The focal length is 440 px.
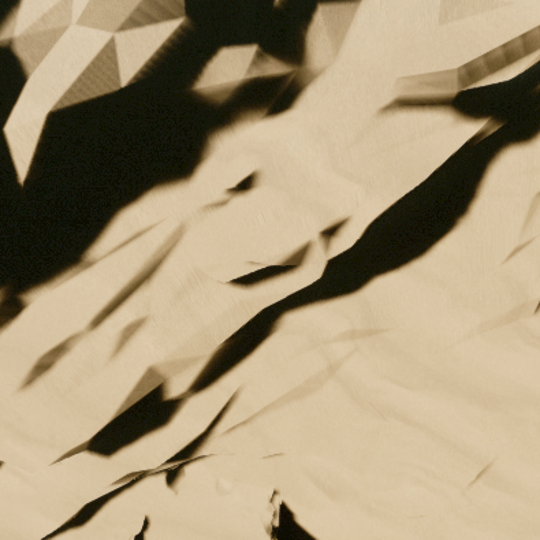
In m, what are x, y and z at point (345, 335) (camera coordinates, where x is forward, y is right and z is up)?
(8.33, 1.48, -1.27)

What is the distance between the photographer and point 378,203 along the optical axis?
6108 millimetres

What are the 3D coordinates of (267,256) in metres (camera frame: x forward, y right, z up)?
(6.49, -0.01, 0.20)

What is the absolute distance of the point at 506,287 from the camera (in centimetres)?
797

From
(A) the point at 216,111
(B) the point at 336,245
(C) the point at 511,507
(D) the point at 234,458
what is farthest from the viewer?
(D) the point at 234,458

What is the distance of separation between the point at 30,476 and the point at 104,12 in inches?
396

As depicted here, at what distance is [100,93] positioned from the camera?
16.7 feet

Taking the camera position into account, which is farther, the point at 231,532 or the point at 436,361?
the point at 231,532

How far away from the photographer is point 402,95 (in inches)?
214

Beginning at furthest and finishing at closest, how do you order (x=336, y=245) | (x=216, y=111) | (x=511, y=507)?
(x=511, y=507)
(x=336, y=245)
(x=216, y=111)

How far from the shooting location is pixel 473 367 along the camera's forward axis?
28.0 ft

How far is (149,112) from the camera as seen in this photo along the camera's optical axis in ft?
18.7

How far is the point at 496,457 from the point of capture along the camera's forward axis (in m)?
8.37

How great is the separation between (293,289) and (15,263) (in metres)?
4.00

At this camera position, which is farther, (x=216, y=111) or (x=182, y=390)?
(x=182, y=390)

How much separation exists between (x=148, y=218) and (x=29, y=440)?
14.4 ft

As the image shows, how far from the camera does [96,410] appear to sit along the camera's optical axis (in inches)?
292

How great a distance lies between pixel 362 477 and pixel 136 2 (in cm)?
868

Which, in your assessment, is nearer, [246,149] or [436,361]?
[246,149]

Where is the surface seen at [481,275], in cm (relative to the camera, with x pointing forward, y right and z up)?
(802, 407, -11)

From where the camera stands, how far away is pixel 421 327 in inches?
334

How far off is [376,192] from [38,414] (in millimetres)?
6502

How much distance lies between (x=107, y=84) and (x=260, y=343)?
17.0ft
